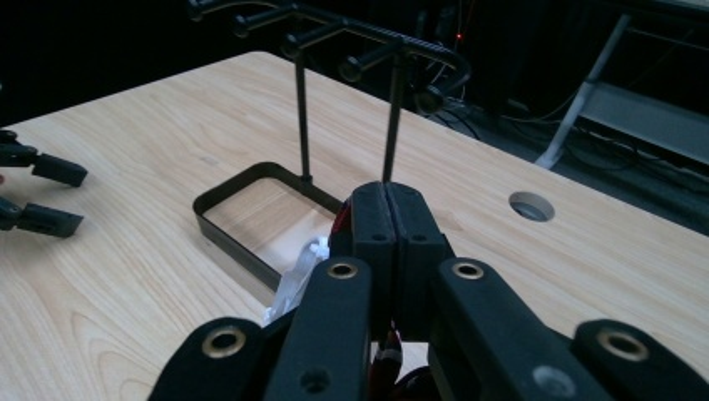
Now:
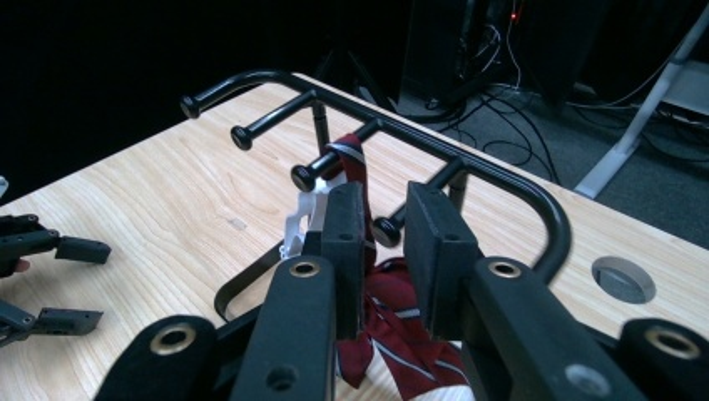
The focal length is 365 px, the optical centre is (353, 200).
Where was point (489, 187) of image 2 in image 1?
[430, 143]
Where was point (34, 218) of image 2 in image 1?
[13, 134]
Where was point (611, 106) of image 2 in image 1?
[540, 120]
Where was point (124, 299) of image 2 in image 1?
[101, 214]
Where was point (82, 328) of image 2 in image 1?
[63, 229]
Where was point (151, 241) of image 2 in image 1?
[125, 171]
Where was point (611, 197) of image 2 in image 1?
hidden
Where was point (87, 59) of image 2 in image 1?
[42, 28]
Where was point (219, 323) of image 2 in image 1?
[195, 231]
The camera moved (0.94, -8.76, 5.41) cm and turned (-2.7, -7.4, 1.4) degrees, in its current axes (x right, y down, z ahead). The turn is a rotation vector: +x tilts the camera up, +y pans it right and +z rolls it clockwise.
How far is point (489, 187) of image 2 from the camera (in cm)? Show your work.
Match in image 1: (430, 143)
Lens distortion: small
Without the rotation = (430, 143) rotated by (2.7, 7.4, -1.4) degrees = (480, 120)
Disparity in y = 120 - 187 = -67 px
Pixels from centre = 120 - 200 = -80 px
Depth = (focal length × move down - pixels from centre × move ahead) / disparity = (365 × (-8.76) - (-80) × 5.41) / (-67) = (-3197.4 - (-432.8)) / (-67) = -2764.6 / (-67) = 41.3 cm
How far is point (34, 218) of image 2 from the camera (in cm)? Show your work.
Match in image 1: (13, 134)
Lens distortion: small
Without the rotation = (13, 134) rotated by (2.7, 7.4, -1.4) degrees = (88, 131)
Disparity in y = 131 - 218 = -87 px
Pixels from centre = 131 - 200 = -69 px
Depth = (focal length × move down - pixels from centre × move ahead) / disparity = (365 × (-8.76) - (-69) × 5.41) / (-87) = (-3197.4 - (-373.29)) / (-87) = -2824.11 / (-87) = 32.5 cm
